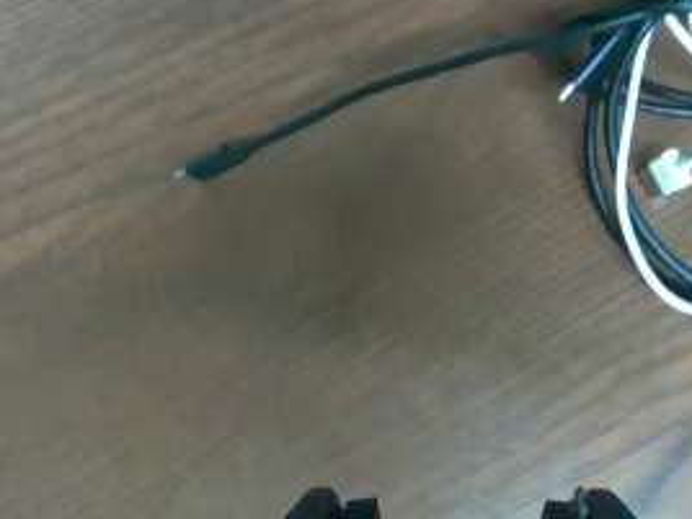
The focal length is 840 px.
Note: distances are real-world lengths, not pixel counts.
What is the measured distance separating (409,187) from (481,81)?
2.05 inches

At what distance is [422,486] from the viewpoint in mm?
293

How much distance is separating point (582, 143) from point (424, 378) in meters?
0.107

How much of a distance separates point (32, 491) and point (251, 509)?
8.2cm

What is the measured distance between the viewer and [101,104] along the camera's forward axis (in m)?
0.358

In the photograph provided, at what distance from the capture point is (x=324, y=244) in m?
0.324

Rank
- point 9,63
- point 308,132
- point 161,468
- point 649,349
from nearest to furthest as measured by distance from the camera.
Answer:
point 649,349 < point 161,468 < point 308,132 < point 9,63

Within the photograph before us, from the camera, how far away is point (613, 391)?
0.288 m

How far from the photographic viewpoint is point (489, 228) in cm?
31.2

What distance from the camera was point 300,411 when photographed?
30.9cm

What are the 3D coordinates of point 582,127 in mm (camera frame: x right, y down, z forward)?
(92, -51, 314)

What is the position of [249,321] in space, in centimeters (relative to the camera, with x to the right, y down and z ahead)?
(-3.5, 2.3, 32.2)

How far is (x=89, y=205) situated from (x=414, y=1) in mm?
154

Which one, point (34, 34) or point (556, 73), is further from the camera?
point (34, 34)

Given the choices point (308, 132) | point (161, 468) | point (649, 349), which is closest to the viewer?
point (649, 349)

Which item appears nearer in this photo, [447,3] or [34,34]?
[447,3]

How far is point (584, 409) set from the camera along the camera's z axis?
288 mm

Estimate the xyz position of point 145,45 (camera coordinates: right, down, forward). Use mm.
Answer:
(-82, -90, 362)

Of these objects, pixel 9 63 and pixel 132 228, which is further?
pixel 9 63

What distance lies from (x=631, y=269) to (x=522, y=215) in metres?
0.045

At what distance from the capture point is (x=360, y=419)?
30.4 centimetres

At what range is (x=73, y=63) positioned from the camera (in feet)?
1.202

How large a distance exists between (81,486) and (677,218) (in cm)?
23.8
